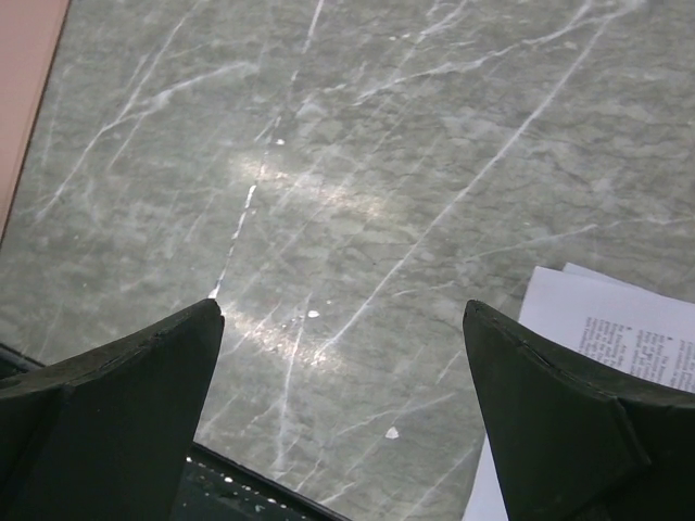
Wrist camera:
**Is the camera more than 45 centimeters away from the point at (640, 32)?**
No.

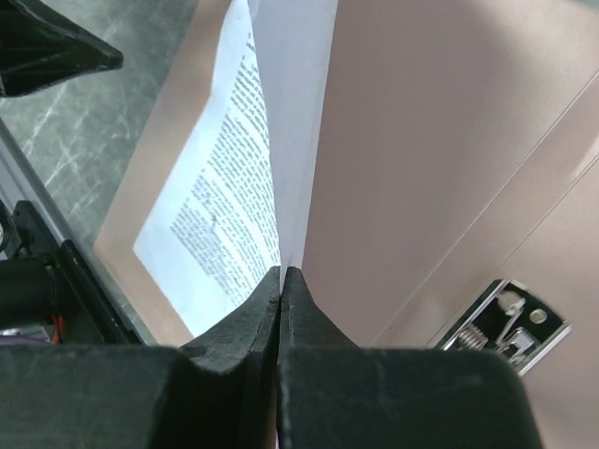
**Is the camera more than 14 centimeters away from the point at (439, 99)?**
Yes.

